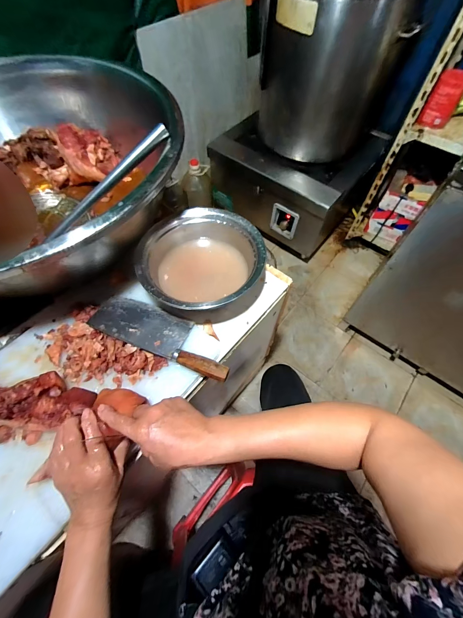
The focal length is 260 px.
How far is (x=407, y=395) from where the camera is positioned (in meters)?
1.14

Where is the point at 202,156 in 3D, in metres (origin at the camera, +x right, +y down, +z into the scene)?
(-0.165, -0.853, 1.487)

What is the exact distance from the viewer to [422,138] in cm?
99.2

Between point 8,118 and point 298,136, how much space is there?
97.6 centimetres

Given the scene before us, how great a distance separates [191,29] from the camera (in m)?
1.16

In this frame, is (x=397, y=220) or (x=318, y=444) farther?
(x=397, y=220)

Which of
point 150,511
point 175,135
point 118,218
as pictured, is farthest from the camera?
point 150,511

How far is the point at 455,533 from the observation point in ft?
0.58

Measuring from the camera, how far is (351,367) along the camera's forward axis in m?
1.19

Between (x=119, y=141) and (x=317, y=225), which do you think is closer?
(x=119, y=141)

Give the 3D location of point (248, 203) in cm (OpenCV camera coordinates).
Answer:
(8.8, -55.0, 138.2)

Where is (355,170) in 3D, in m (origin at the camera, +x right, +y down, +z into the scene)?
(0.570, -0.635, 1.213)

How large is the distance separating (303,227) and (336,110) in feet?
1.47

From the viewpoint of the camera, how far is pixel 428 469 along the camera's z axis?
0.742 feet

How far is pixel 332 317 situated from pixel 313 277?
0.805 ft

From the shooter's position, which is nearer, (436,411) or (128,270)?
(128,270)

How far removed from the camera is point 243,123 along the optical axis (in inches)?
50.50

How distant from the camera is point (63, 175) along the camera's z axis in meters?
0.69

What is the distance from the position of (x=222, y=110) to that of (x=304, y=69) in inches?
24.47

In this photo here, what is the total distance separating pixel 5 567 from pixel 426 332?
1.30 metres

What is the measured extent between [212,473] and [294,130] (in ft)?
4.62

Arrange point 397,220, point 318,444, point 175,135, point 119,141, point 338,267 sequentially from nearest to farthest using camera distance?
point 318,444 → point 175,135 → point 119,141 → point 397,220 → point 338,267

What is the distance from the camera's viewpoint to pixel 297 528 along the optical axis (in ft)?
0.90
